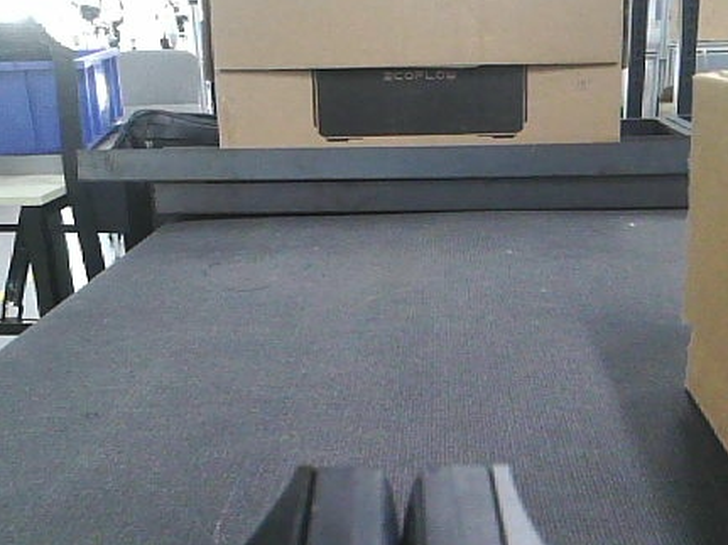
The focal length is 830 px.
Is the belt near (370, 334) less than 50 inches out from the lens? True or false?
True
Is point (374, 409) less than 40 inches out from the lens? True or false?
True
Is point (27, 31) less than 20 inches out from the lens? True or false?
False
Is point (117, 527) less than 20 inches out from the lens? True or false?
True
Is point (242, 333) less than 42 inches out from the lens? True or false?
True
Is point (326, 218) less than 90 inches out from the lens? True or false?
True
